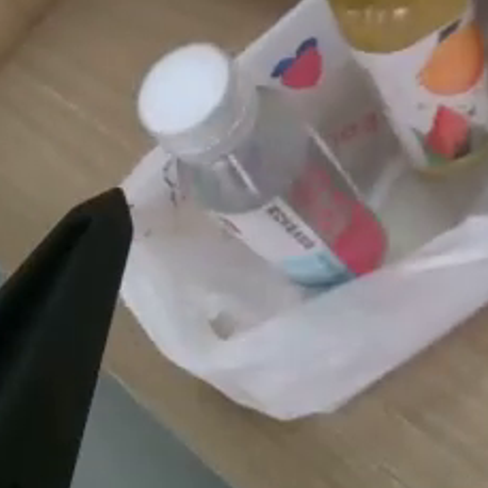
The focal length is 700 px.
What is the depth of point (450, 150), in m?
0.392
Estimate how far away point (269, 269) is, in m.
0.397
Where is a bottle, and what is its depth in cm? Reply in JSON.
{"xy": [258, 165], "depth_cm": 25.8}
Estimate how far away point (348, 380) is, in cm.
34.6
